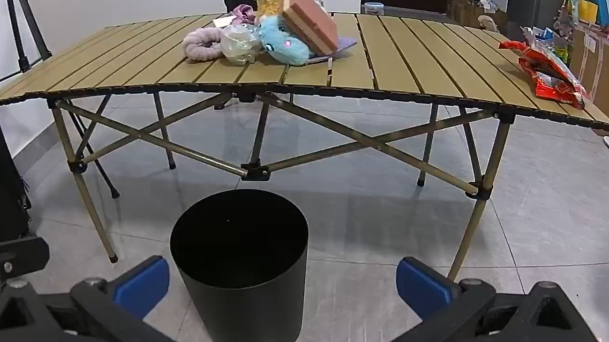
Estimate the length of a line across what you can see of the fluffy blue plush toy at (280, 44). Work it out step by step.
Physical span ≈ 4.0 cm
Opposite edges: (270, 54), (291, 34)
Span in the image = √((291 − 270)² + (54 − 34)²) = 29 px
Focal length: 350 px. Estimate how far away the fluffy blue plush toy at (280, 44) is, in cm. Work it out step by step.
Distance = focal length × physical span ÷ span in the image = 350 × 4.0 ÷ 29 = 48.3 cm
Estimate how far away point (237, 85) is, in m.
0.429
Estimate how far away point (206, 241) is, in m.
0.628
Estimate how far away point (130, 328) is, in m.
0.064
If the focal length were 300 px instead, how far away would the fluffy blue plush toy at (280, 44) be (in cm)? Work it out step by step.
Distance = focal length × physical span ÷ span in the image = 300 × 4.0 ÷ 29 = 41.4 cm
